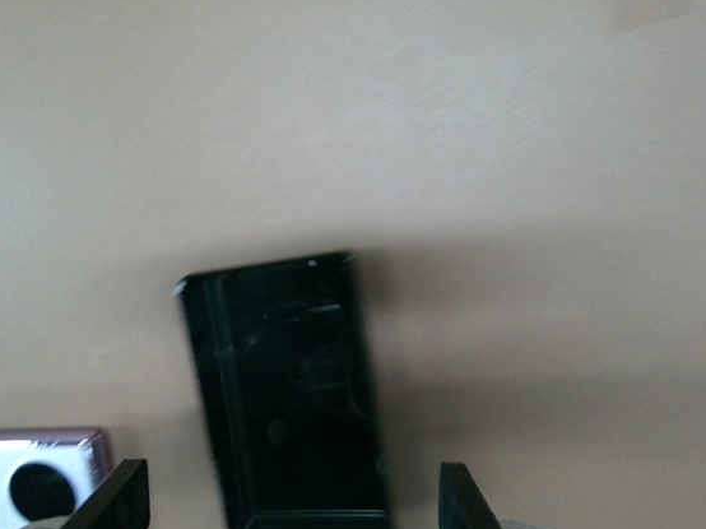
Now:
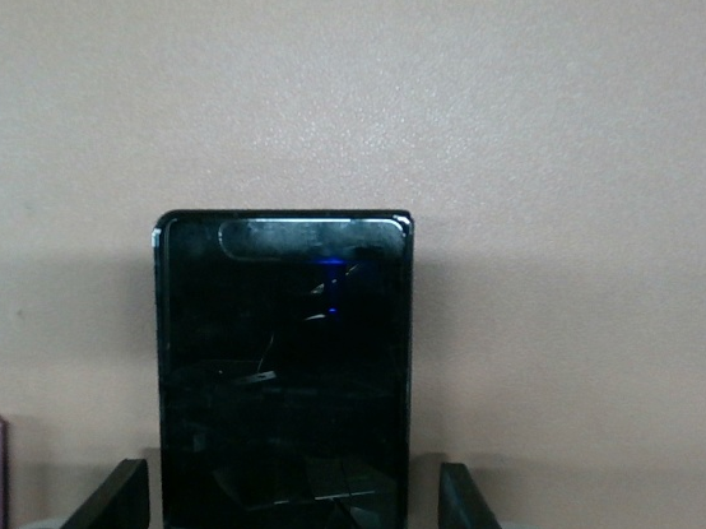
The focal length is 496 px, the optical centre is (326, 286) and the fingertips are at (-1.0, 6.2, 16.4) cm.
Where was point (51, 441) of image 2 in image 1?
[136, 441]
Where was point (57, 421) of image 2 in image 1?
[138, 426]
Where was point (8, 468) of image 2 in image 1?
[111, 461]
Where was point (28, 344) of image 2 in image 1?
[110, 377]
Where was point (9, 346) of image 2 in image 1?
[98, 379]
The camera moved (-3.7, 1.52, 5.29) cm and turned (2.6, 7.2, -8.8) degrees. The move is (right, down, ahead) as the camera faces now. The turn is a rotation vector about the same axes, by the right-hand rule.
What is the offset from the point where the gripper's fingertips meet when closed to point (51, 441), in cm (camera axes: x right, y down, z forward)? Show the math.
In image 1: (136, 441)
Lens distortion: small
With the camera's turn undone = (136, 441) rotated by (-2.6, -7.2, 8.8) degrees = (32, 438)
Shift in x = 32 - 51 = -19 px
Pixels from centre = 32 - 326 = -294 px
Depth = (focal length · move right - pixels from centre · move ahead) / shift = (496 · (-3.7) - (-294) · 5.29) / (-19) = (-1835.2 - (-1555.26)) / (-19) = -279.94 / (-19) = 14.7 cm
Right of the camera = (x - centre x) · depth / focal length = (51 - 326) · 14.7 / 496 = -8.2 cm
Down from the camera = (y - centre y) · depth / focal length = (441 - 286) · 14.7 / 496 = 4.6 cm
From the fingertips = (right, down, depth) - fingertips = (-8.2, 4.6, 14.7) - (-1.0, 6.2, 16.4) = (-7.2, -1.6, -1.7) cm
Between the fingers? no
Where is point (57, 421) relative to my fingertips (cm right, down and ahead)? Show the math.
In image 1: (138, 426)
Lens distortion: small
With the camera's turn undone = (138, 426) rotated by (-2.6, -7.2, 8.8) degrees = (37, 422)
Shift in x = 37 - 57 = -20 px
Pixels from centre = 37 - 326 = -289 px
Depth = (focal length · move right - pixels from centre · move ahead) / shift = (496 · (-3.7) - (-289) · 5.29) / (-20) = (-1835.2 - (-1528.81)) / (-20) = -306.39 / (-20) = 15.3 cm
Right of the camera = (x - centre x) · depth / focal length = (57 - 326) · 15.3 / 496 = -8.3 cm
Down from the camera = (y - centre y) · depth / focal length = (421 - 286) · 15.3 / 496 = 4.2 cm
From the fingertips = (right, down, depth) - fingertips = (-8.3, 4.2, 15.3) - (-1.0, 6.2, 16.4) = (-7.3, -2.0, -1.1) cm
Between the fingers? no
